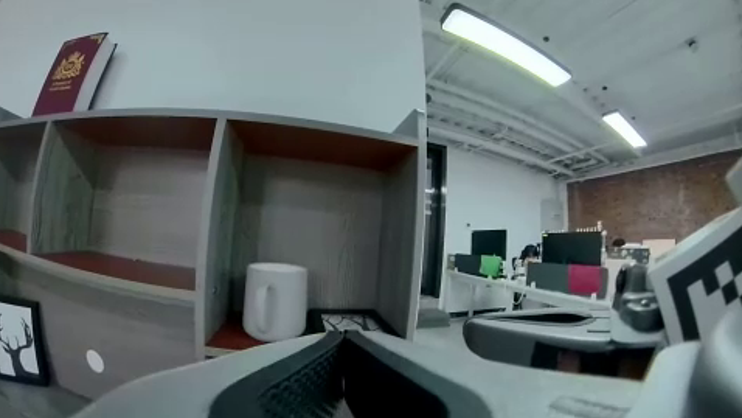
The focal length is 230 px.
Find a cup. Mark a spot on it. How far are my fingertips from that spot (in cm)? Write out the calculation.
Where the fingertips would meet: pixel (364, 326), depth ≈ 11.0 cm
Cup: pixel (275, 299), depth ≈ 26.6 cm
Forward = object depth - fingertip depth = 26.6 - 11.0 = 15.6 cm
Right of the fingertips ≈ -9.5 cm
Down from the fingertips ≈ 4.3 cm
Distance = sqrt(forward^2 + right^2 + down^2) = sqrt(15.6^2 + (-9.5)^2 + 4.3^2) = 18.8 cm
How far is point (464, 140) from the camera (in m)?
3.276
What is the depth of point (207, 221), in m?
0.236
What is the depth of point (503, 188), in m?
3.609
